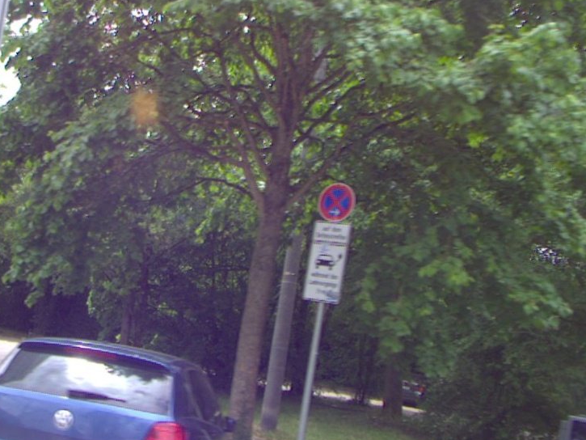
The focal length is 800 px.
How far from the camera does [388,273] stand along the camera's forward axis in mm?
9338

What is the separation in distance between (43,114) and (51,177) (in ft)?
5.45

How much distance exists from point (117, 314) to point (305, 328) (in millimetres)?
5735

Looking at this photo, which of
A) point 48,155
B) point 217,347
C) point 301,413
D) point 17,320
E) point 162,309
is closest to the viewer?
point 48,155

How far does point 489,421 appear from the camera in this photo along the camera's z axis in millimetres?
16481

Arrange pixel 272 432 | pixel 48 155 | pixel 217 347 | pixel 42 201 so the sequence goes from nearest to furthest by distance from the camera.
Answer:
pixel 42 201 → pixel 48 155 → pixel 272 432 → pixel 217 347

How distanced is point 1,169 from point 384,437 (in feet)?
35.9

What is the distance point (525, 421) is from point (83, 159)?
40.9 ft

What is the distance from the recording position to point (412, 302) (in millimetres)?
8536

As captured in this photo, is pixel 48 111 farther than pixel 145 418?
Yes

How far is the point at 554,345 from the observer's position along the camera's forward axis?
14.8 meters

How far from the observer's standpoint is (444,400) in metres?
17.9

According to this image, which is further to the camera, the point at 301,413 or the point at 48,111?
the point at 301,413

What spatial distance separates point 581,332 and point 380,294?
8220 millimetres

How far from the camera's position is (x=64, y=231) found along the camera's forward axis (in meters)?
8.59

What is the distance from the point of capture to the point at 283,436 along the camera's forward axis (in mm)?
14455

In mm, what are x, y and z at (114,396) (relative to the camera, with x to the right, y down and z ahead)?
(-1100, 1050, 4802)

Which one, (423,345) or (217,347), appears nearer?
(423,345)

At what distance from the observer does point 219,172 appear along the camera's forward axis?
13511 mm

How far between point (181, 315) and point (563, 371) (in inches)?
429

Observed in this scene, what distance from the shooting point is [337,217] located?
9173 mm

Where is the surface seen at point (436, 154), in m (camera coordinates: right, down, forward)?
(1.44, -0.64, 8.99)

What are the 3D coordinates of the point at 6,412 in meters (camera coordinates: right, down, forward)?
(-1.80, 1.17, 4.75)
